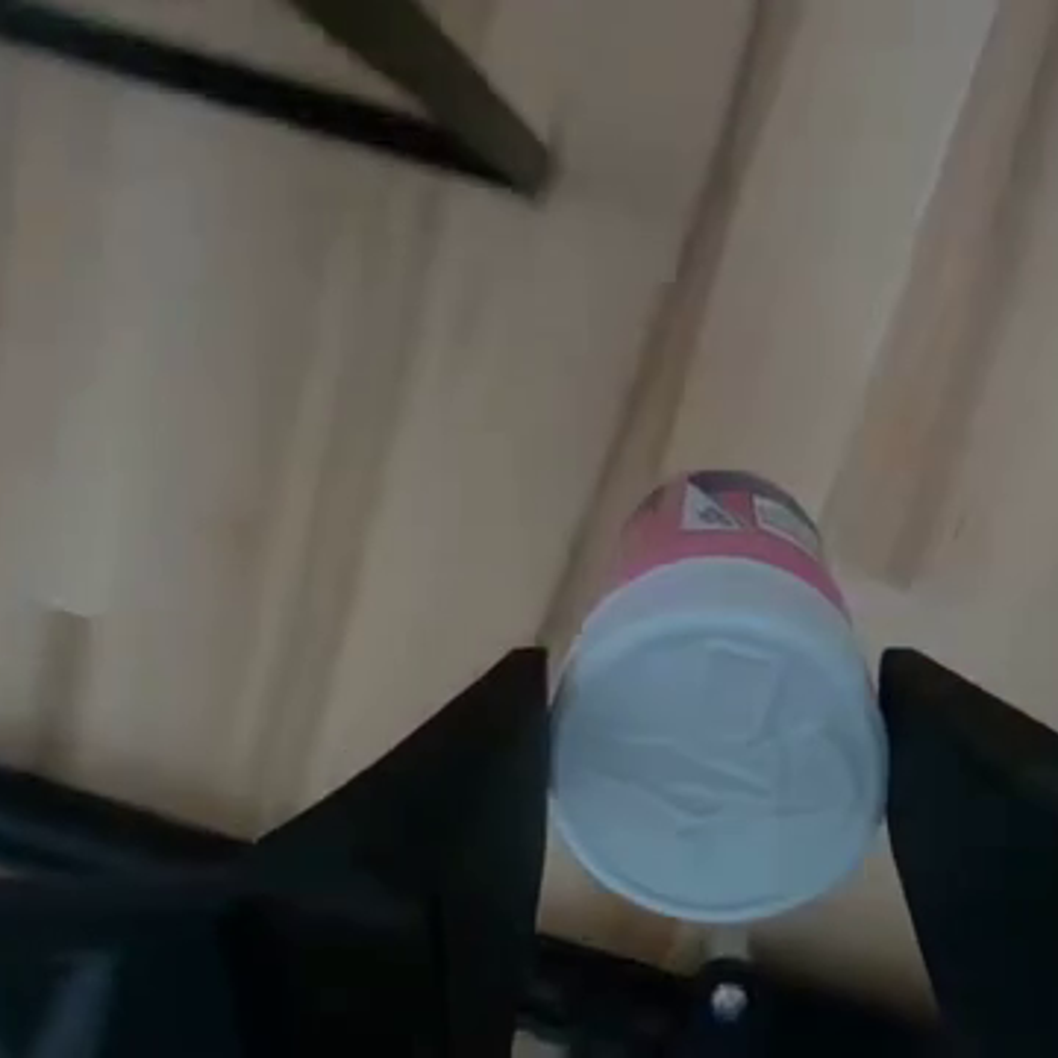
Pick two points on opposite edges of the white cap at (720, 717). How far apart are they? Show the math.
Real size ≈ 3.8 cm
Endpoints: (720, 559), (720, 921)
Size in pixels = 921 − 559 = 362 px
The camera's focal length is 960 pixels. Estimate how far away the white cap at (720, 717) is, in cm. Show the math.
Distance = focal length × real size ÷ size in pixels = 960 × 3.8 ÷ 362 = 10.1 cm
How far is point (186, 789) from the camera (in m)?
0.281
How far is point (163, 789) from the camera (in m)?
0.281
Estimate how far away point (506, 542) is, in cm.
25.6
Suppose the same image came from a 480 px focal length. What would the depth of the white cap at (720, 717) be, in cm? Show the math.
Distance = focal length × real size ÷ size in pixels = 480 × 3.8 ÷ 362 = 5.0 cm
